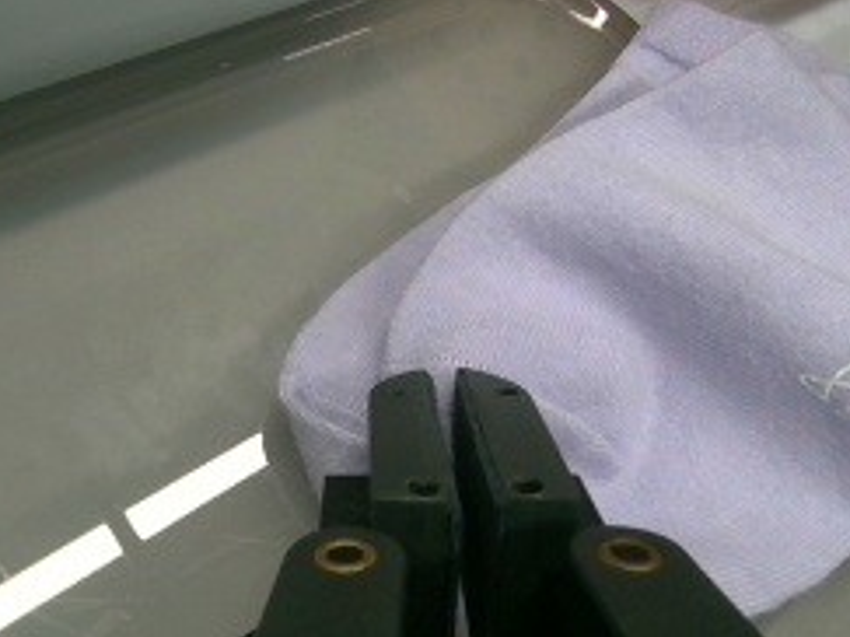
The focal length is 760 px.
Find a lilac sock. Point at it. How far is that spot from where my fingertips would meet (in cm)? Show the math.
Where the fingertips would meet: pixel (430, 443), depth ~ 11.4 cm
Lilac sock: pixel (708, 288), depth ~ 11.4 cm
Ahead = object depth - fingertip depth = 11.4 - 11.4 = 0.0 cm
Right of the fingertips ~ 4.2 cm
Down from the fingertips ~ -2.3 cm
Straight-line distance = sqrt(ahead**2 + right**2 + down**2) = sqrt(0.0**2 + 4.2**2 + (-2.3)**2) = 4.8 cm
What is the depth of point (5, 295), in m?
0.13
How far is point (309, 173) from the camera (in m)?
0.15
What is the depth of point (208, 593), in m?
0.11
